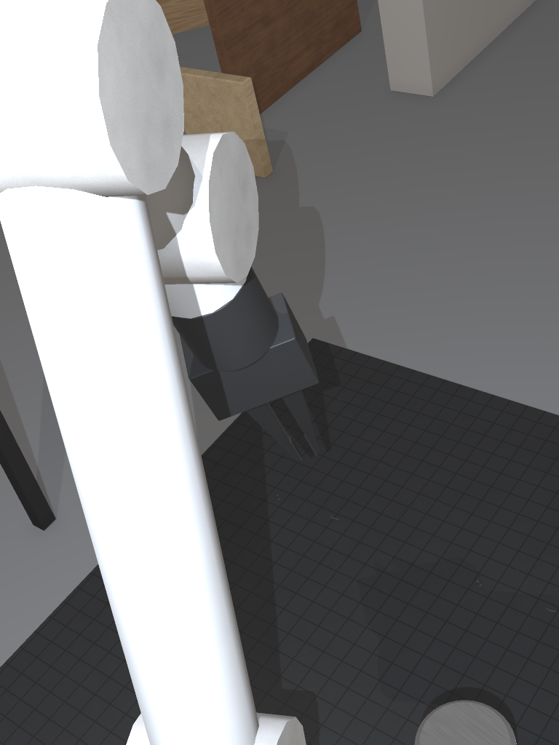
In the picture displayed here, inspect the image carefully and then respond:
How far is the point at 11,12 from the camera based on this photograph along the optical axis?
1.541 ft

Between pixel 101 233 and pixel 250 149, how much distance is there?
2493 millimetres

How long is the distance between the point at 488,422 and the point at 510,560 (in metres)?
0.192

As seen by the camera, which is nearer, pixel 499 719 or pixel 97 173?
pixel 97 173

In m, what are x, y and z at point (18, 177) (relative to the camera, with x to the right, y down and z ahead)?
(-0.120, -0.090, 0.488)

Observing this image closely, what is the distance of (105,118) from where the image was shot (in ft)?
1.492

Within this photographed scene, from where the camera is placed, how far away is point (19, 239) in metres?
0.512

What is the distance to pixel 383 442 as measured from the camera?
1.174 m

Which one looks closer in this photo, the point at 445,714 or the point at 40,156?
the point at 40,156

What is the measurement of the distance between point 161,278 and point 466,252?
206.1 cm

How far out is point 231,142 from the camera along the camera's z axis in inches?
26.50

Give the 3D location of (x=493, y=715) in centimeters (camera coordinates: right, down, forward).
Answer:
(15.9, 25.5, 78.6)

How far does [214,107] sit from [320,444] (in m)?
1.922

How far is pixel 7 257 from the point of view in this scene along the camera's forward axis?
2940 mm

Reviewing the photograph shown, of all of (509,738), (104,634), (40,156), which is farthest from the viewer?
(104,634)

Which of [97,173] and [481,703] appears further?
[481,703]

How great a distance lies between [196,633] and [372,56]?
305.9 cm

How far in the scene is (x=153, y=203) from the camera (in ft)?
1.938

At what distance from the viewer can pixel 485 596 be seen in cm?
99.6

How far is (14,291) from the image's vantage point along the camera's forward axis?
2.804m

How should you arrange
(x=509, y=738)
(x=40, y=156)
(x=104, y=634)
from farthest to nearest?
(x=104, y=634), (x=509, y=738), (x=40, y=156)

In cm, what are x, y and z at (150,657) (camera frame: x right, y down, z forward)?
(-7.7, 17.1, 63.5)

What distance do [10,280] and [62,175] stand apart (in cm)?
245.4
